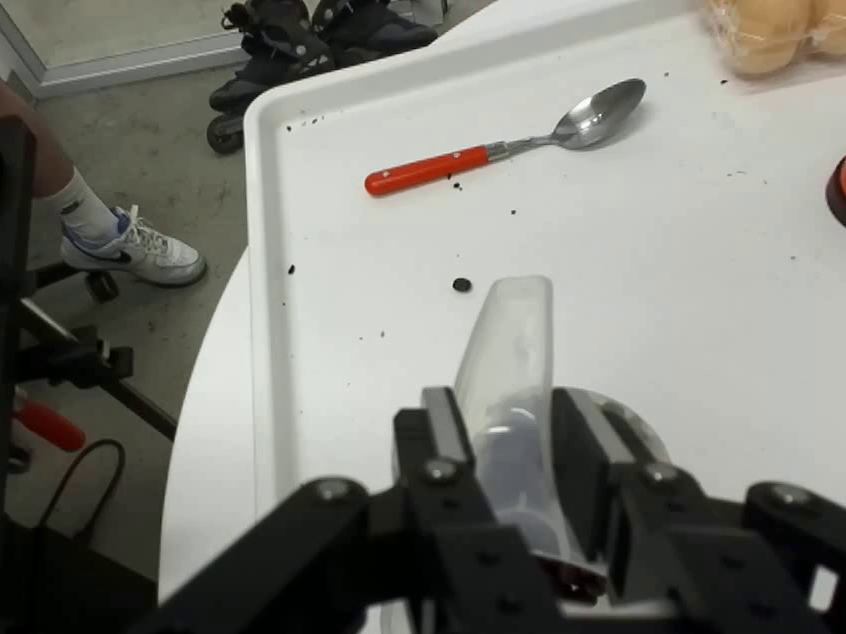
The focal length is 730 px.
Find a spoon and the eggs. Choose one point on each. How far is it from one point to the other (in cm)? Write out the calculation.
Spoon: at (500, 150), depth ≈ 49.9 cm
Eggs: at (767, 35), depth ≈ 45.8 cm
Gap across the image ≈ 17.0 cm
Depth gap = 49.9 − 45.8 = 4.1 cm
Total distance = √(gap across the image² + depth gap²) = √(17.0² + 4.1²) = 17.5 cm
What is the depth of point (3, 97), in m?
1.086
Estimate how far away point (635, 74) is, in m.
0.514
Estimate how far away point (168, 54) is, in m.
1.889
